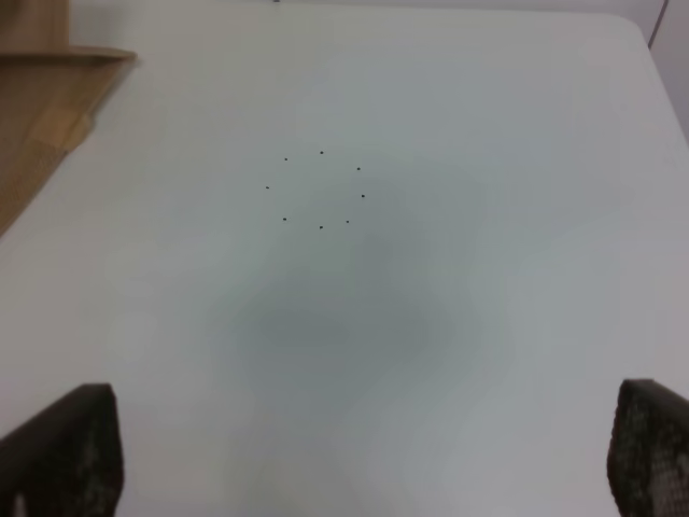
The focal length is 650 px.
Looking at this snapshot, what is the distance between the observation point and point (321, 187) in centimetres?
51.4

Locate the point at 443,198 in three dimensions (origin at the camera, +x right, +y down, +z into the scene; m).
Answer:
(0.075, -0.047, 0.512)

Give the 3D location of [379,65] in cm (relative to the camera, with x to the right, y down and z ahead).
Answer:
(3.1, -18.4, 62.4)

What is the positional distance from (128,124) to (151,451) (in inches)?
11.61

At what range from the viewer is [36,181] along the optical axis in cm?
50.5

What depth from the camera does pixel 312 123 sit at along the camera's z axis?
1.854 ft

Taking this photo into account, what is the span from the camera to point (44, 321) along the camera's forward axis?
424mm

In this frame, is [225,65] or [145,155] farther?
[225,65]

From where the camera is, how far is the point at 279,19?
0.667 m

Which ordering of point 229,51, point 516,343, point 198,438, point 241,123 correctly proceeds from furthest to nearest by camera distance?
point 229,51, point 241,123, point 516,343, point 198,438

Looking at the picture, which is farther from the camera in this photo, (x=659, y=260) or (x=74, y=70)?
(x=74, y=70)

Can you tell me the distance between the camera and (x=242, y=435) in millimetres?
380

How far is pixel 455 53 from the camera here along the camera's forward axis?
642 mm

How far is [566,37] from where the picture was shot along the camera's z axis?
2.191 ft

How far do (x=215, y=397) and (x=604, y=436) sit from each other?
0.230m

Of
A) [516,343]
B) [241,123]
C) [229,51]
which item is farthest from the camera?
[229,51]

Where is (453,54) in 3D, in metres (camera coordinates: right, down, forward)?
(0.104, -0.199, 0.640)

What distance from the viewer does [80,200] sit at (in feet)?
1.621

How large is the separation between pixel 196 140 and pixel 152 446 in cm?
26.6

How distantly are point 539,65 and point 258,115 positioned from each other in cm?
27.6

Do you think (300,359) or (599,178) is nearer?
(300,359)

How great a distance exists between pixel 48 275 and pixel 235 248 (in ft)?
0.410

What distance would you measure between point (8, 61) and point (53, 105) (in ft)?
0.242
